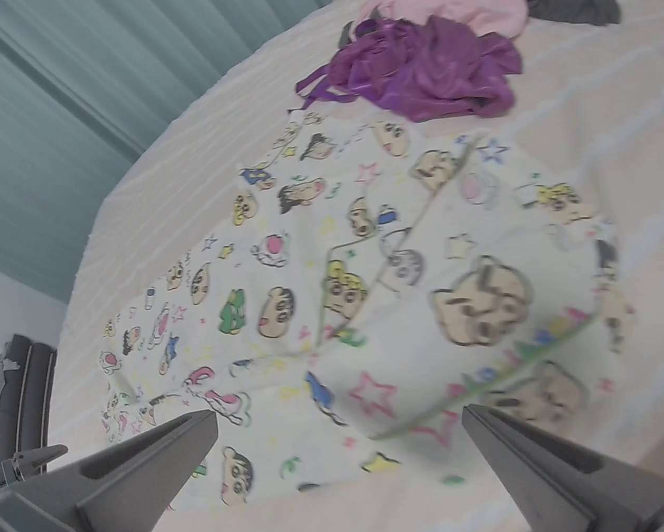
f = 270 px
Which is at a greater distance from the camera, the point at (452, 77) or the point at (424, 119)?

point at (424, 119)

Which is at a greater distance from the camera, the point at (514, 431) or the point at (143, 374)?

point at (143, 374)

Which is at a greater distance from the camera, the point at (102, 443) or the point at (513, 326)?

point at (102, 443)

